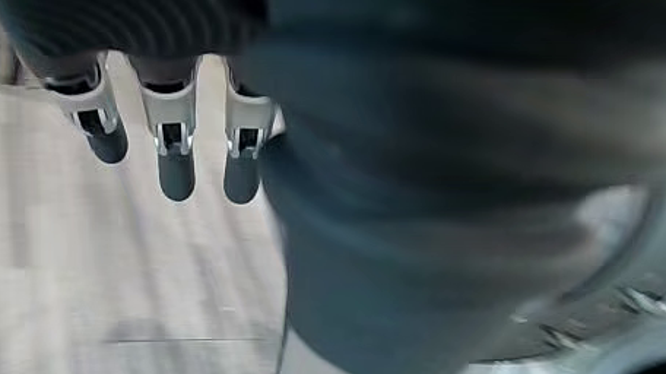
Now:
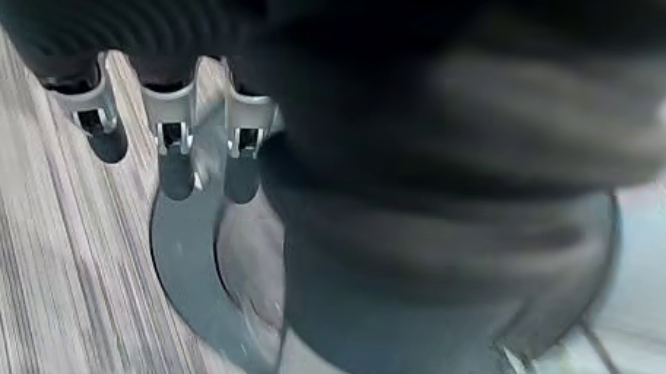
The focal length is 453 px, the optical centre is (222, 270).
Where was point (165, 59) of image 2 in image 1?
on the gripper
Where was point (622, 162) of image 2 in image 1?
on the gripper
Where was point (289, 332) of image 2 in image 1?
on the gripper
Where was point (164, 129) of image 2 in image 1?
on the gripper
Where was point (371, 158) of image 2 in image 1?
on the gripper
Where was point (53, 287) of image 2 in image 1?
[171, 265]
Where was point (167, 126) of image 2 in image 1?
on the gripper
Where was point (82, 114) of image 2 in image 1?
on the gripper
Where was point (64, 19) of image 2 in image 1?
on the gripper
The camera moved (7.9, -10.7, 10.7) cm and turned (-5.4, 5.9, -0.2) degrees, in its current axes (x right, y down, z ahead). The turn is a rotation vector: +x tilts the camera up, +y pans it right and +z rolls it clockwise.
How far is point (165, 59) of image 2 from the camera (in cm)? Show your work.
Match in image 1: it moves with the camera, so can't triangulate
Depth by eye ≈ 7.9 cm
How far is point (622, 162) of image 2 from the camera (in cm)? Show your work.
Match in image 1: it moves with the camera, so can't triangulate
Depth by eye ≈ 6.2 cm
